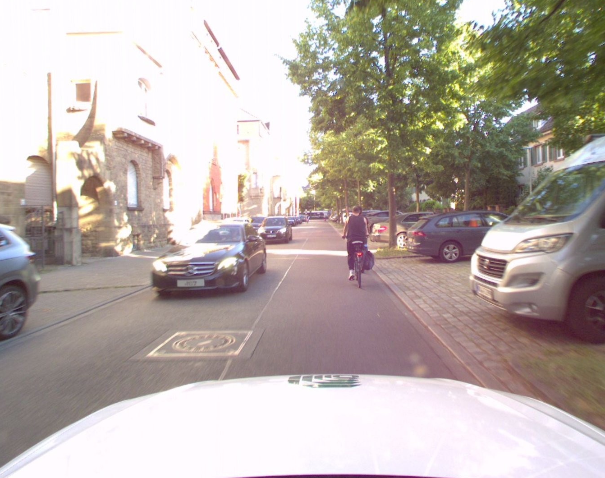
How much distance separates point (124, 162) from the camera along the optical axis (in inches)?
718

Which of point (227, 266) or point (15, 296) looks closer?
point (15, 296)

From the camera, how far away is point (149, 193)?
2083 cm

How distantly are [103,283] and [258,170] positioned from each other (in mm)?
49012

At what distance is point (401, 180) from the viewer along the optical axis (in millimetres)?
37486

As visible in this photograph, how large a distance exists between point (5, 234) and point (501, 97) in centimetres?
681

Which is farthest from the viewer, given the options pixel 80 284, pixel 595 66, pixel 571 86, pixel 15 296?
pixel 80 284

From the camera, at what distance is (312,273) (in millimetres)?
11475

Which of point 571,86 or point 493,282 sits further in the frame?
point 493,282

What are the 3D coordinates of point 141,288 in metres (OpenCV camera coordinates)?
(-3.65, 1.09, 10.25)

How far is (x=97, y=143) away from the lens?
1620cm

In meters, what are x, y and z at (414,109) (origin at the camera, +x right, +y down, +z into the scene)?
(3.73, -4.24, 14.14)

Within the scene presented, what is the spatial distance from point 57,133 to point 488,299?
1720 centimetres

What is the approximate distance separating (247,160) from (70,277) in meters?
48.6

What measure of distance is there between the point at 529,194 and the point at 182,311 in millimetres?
5726

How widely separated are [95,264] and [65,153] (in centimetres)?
372

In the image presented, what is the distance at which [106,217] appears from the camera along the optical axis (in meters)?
17.2

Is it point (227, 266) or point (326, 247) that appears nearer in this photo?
point (227, 266)

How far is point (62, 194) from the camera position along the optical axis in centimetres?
1439

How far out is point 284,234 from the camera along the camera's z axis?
80.9ft

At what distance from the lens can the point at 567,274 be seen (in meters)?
4.65

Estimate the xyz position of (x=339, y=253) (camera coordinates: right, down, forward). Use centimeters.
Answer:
(153, 53, 1763)

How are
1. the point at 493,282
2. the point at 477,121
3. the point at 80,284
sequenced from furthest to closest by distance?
1. the point at 477,121
2. the point at 80,284
3. the point at 493,282
